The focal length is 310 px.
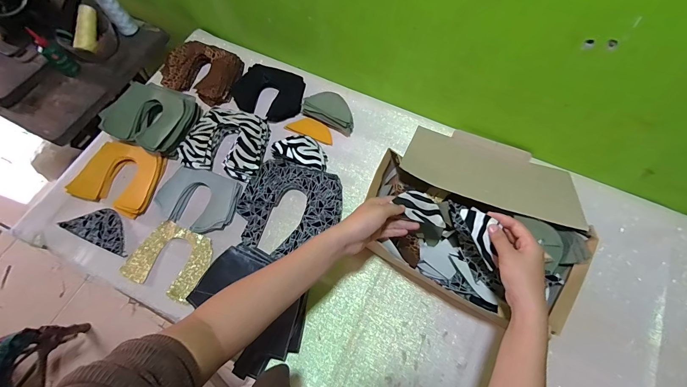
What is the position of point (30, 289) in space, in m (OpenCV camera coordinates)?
(-1.251, 0.382, 1.249)

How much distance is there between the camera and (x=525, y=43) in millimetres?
470

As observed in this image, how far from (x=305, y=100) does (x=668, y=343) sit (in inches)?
30.64

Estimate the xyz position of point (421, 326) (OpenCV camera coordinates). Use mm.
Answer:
(134, 229, 540)

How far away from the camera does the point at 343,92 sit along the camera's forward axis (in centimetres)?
75.2

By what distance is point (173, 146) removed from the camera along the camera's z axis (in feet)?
2.117

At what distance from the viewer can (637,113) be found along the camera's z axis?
0.480m

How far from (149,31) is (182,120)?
14.31 inches

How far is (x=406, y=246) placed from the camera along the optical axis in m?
0.577

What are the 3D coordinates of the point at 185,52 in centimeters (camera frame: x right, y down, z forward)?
(-37.1, -33.1, 73.4)

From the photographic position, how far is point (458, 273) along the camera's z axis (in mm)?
514

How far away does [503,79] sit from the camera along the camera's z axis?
21.25 inches

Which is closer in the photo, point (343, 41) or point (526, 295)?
point (526, 295)

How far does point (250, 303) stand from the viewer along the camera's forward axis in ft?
1.204

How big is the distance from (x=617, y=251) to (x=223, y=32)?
3.186 feet

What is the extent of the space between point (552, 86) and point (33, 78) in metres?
1.103

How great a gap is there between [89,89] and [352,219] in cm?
77.4

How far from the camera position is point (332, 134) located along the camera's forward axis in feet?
2.255

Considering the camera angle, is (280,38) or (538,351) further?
(280,38)

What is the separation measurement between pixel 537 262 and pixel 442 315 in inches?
8.55

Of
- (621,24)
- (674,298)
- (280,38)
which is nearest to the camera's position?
(621,24)

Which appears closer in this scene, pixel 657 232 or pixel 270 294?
pixel 270 294

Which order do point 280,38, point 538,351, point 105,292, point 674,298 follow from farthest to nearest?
point 105,292
point 280,38
point 674,298
point 538,351
